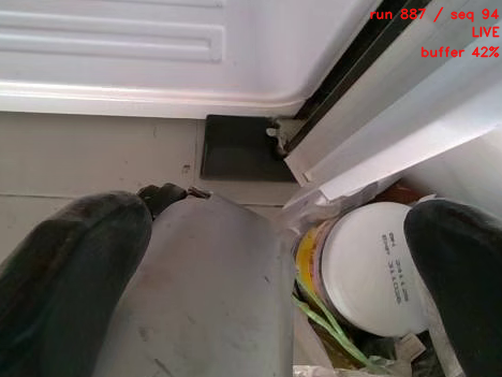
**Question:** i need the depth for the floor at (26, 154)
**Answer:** 15.5 inches

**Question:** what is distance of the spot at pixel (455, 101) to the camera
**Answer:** 6.5 inches

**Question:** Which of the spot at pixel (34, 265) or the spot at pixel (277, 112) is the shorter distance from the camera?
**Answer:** the spot at pixel (34, 265)

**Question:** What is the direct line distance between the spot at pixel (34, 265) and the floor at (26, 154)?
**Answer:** 14.8 inches

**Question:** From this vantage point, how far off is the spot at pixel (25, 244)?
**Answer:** 2.7 inches

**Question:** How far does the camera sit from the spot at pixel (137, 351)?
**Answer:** 3.5 inches

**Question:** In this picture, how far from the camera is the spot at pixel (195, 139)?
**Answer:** 16.0 inches

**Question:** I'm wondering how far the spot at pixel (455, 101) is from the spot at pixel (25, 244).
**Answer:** 6.2 inches

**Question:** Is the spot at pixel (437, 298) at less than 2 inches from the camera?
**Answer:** no

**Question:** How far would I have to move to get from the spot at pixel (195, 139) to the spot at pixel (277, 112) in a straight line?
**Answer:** 3.3 inches

